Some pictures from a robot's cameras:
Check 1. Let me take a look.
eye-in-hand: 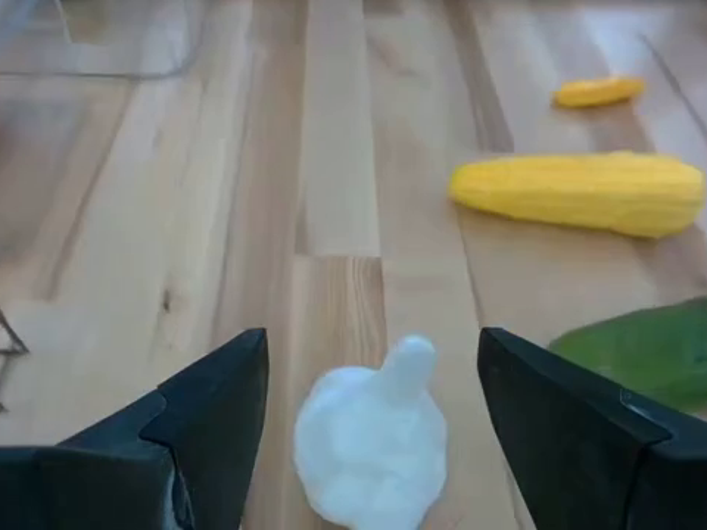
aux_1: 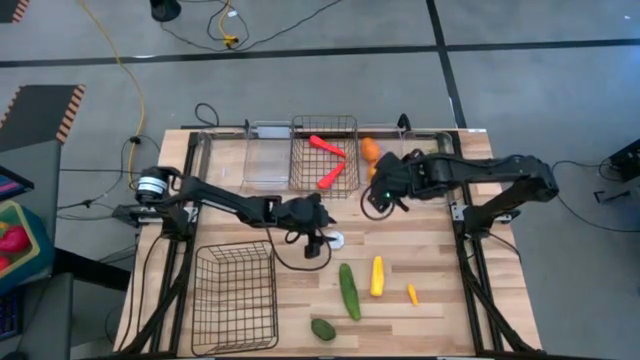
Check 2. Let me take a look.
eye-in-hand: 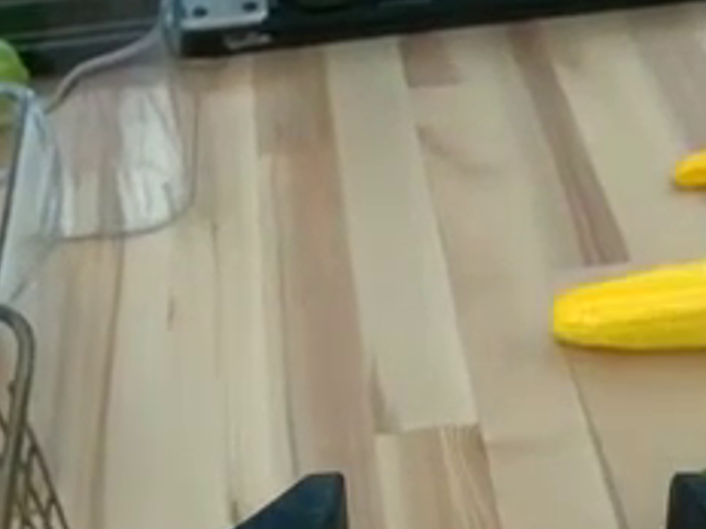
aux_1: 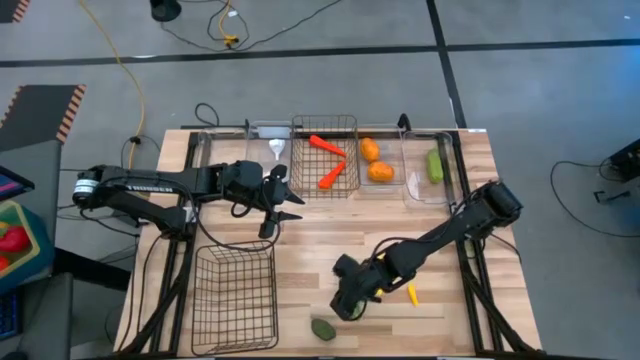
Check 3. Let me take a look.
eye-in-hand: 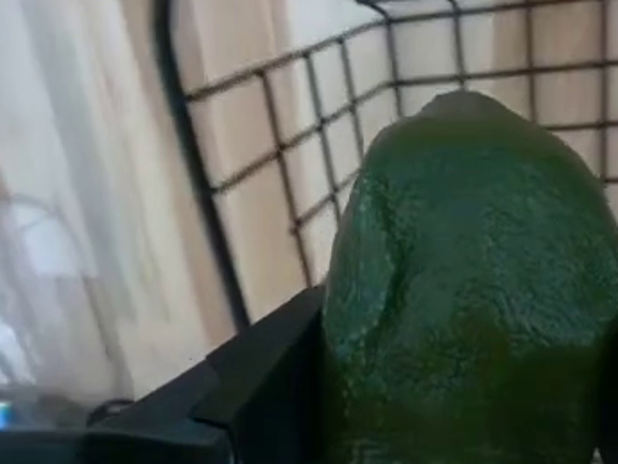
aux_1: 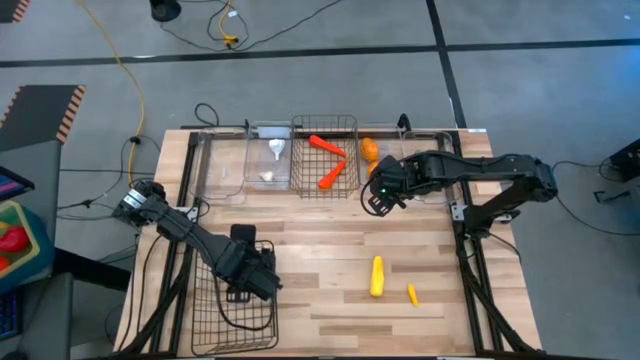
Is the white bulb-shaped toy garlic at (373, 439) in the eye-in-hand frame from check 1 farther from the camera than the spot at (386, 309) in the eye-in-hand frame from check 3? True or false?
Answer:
true
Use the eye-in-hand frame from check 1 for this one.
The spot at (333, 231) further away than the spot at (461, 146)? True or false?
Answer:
false
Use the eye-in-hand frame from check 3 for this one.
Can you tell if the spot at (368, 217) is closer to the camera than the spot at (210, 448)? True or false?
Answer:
false
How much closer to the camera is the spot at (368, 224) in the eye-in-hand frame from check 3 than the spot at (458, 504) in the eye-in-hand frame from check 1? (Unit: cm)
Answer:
9.9
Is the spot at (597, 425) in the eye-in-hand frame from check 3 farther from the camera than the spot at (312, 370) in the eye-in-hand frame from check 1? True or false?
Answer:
false
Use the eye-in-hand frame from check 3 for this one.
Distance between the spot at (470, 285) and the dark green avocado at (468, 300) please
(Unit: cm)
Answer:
0.2
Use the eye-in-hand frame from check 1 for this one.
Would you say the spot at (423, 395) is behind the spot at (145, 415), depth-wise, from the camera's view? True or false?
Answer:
true
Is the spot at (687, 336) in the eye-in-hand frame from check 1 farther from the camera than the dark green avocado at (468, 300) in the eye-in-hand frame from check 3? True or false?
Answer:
true
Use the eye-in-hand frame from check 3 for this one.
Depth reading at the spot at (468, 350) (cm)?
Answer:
7.9
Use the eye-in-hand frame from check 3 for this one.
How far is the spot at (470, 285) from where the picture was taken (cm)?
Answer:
7.8
